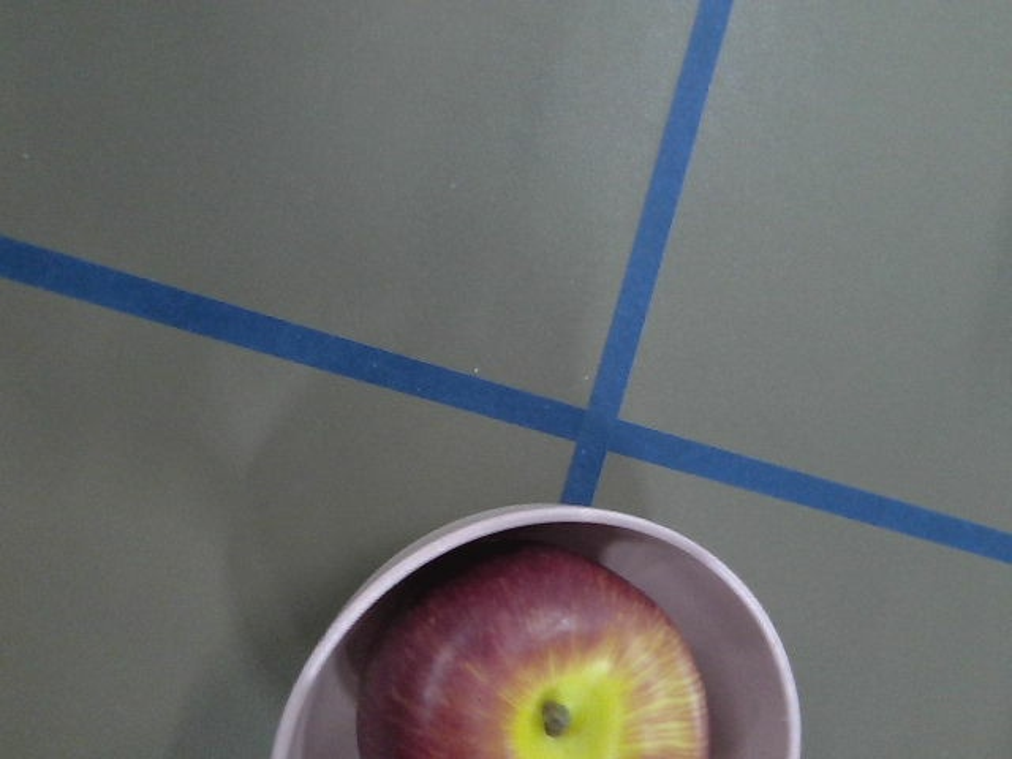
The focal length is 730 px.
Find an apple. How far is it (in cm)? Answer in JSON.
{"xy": [532, 657], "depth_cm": 16.4}
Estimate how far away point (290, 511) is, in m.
0.20
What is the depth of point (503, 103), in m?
0.21
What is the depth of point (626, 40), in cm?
21.2
